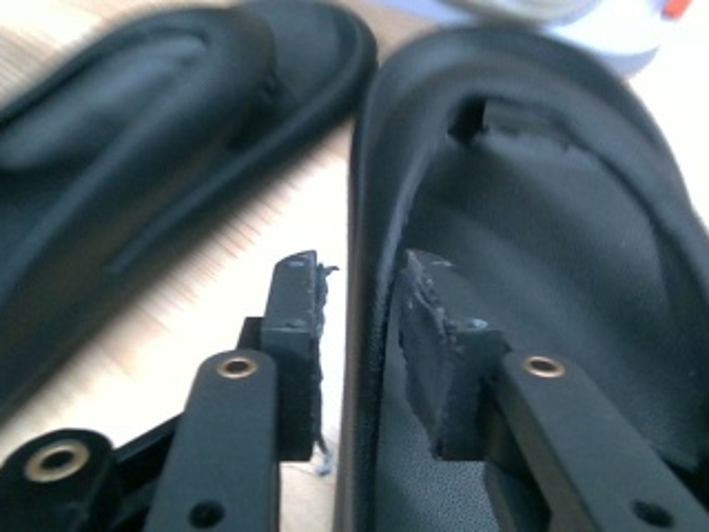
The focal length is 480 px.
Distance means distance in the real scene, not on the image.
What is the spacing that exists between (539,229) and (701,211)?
6.4 centimetres

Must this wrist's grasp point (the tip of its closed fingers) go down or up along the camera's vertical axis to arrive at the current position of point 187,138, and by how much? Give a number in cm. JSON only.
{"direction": "up", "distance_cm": 5.0}

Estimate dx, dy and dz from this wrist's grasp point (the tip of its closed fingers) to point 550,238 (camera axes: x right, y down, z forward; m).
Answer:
(0.066, -0.016, 0.057)

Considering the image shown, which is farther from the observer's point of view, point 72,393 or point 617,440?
point 72,393

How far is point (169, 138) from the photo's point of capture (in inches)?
6.21

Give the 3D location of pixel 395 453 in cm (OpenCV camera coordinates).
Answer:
(1.1, 4.9, 12.8)

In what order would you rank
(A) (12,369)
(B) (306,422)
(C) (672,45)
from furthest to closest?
(C) (672,45) → (A) (12,369) → (B) (306,422)

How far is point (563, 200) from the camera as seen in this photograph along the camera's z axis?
0.174m

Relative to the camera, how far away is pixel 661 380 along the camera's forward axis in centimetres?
13.9

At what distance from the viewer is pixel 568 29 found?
219 mm

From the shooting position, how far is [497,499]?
6.8cm

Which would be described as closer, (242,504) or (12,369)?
(242,504)

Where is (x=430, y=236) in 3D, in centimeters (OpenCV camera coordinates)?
(2.6, -1.0, 16.9)

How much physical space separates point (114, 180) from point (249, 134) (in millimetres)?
58

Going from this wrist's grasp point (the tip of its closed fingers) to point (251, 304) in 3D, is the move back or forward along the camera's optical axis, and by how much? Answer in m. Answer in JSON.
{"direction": "forward", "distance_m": 0.068}

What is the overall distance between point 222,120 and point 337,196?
2.20 inches

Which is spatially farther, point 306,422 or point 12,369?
point 12,369

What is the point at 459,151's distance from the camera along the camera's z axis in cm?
18.2

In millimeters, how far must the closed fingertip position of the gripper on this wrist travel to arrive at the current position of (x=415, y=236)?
62

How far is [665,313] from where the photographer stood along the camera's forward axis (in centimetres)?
15.1

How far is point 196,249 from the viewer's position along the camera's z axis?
19.5 centimetres

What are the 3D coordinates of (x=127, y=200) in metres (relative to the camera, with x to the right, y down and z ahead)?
(-0.078, -0.022, 0.160)

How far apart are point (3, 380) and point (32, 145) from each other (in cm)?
9.4

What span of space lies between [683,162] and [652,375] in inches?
3.88

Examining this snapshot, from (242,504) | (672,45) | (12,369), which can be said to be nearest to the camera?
(242,504)

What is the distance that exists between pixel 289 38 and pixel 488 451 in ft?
0.679

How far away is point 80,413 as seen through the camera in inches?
6.53
